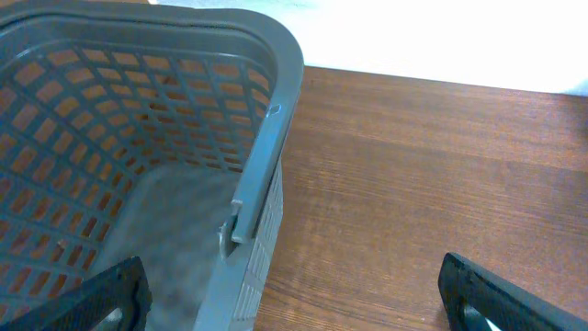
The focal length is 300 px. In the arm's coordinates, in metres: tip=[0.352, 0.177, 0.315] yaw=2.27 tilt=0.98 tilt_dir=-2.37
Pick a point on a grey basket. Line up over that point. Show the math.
Grey basket: pixel (150, 90)
Where the gripper would land: (321, 318)
Error right in the image ≈ -0.188 m
Error up in the image ≈ 0.232 m
Image right, in the arm's axes = (cos(yaw), sin(yaw)) = (cos(2.27), sin(2.27)) = (-0.644, 0.765)
Image up, in the arm's axes = (-sin(yaw), cos(yaw)) = (-0.765, -0.644)
Move = error right × image right + error up × image up = -0.188 × (-0.644, 0.765) + 0.232 × (-0.765, -0.644) = (-0.056, -0.293) m
Target = tip + move = (0.352, 0.177) + (-0.056, -0.293) = (0.296, -0.116) m
Distance to move = √((-0.056)² + (-0.293)²) = 0.298 m
Already lined up (within 0.02 m)? 0.298 ≥ 0.02, so no
